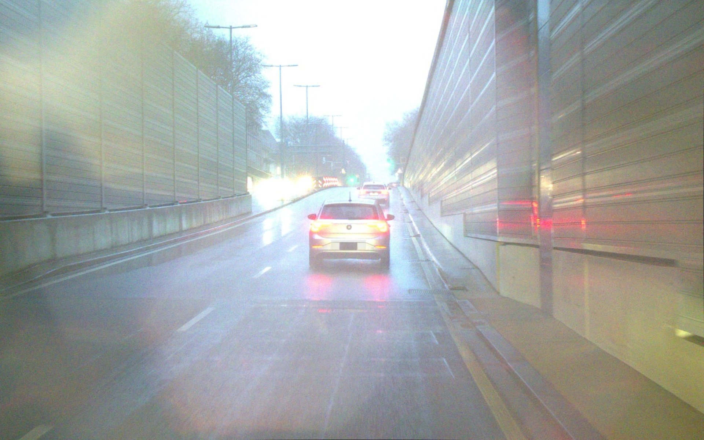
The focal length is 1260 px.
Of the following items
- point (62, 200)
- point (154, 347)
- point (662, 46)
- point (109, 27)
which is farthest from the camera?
point (109, 27)

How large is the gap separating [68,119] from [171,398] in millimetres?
16940

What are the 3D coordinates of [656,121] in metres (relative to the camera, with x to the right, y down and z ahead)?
(2.47, -0.75, 10.12)

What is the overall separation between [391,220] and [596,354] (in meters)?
13.4

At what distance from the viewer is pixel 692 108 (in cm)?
899

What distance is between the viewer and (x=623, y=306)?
37.2 feet

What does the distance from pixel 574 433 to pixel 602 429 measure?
22 cm

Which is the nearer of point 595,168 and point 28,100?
point 595,168

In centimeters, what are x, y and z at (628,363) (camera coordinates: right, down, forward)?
(251, 132, 1129)

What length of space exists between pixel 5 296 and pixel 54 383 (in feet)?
27.5

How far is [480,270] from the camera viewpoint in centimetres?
2319

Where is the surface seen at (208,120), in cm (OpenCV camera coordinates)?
(-499, -335, 4456)

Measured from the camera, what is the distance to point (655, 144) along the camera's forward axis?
33.5 ft

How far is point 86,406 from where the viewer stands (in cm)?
920

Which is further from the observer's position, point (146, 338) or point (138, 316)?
point (138, 316)

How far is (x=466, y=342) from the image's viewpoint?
13606 millimetres

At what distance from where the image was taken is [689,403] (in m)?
9.11

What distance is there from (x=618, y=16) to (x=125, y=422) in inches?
235

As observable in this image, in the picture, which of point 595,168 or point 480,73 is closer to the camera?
point 595,168

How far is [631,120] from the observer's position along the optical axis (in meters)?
11.1

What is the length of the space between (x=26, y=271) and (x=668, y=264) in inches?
579

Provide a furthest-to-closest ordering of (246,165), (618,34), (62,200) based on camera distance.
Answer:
(246,165)
(62,200)
(618,34)

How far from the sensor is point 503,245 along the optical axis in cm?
1931
